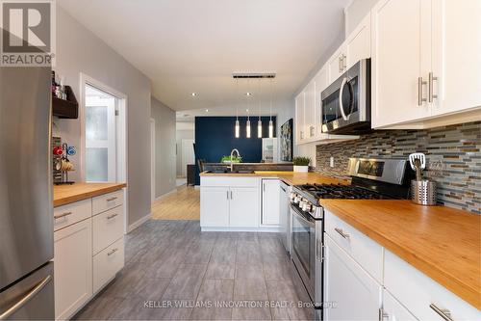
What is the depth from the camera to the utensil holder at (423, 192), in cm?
136.1
